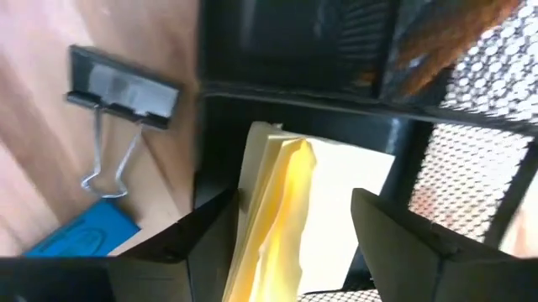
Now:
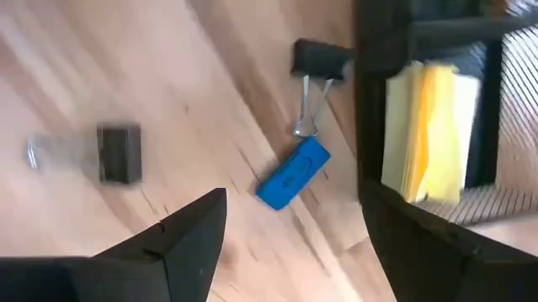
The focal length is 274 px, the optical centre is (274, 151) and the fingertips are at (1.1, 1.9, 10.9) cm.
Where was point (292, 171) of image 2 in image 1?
[70, 245]
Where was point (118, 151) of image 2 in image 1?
out of view
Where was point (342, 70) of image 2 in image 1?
[167, 109]
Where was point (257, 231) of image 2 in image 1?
out of view
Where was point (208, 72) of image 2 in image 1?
out of view
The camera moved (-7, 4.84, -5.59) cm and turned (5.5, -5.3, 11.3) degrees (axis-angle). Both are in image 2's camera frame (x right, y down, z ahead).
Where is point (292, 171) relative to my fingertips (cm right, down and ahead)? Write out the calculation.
Match in image 1: (70, 245)
Lens distortion: small
Corrected for the turn = (70, 245) rotated by (-5.5, 5.3, -11.3) degrees = (123, 305)
Shift in x = 123 - 292 = -169 px
Pixels from centre = 123 - 274 = -151 px
Depth = (focal length × move right - pixels from centre × move ahead) / shift = (274 × (-7) - (-151) × (-5.59)) / (-169) = (-1918 - 844.09) / (-169) = -2762.09 / (-169) = 16.3 cm
Right of the camera = (x - centre x) × depth / focal length = (292 - 274) × 16.3 / 274 = 1.1 cm
Down from the camera = (y - centre y) × depth / focal length = (171 - 151) × 16.3 / 274 = 1.2 cm
Offset = (right, down, depth) - fingertips = (1.1, 1.2, 16.3) - (1.1, 1.9, 10.9) = (0.0, -0.7, 5.4) cm
If I closed now, would that point be between the fingertips? no
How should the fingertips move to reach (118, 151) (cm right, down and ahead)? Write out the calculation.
Match in image 1: out of view, so can't triangulate
Depth ≈ 13.9 cm
Right of the camera = (x - centre x) × depth / focal length = (118 - 274) × 13.9 / 274 = -7.9 cm
Down from the camera = (y - centre y) × depth / focal length = (151 - 151) × 13.9 / 274 = 0.0 cm
Offset = (right, down, depth) - fingertips = (-7.9, 0.0, 13.9) - (1.1, 1.9, 10.9) = (-9.0, -1.9, 3.0) cm
If I closed now, would that point be between the fingertips? no
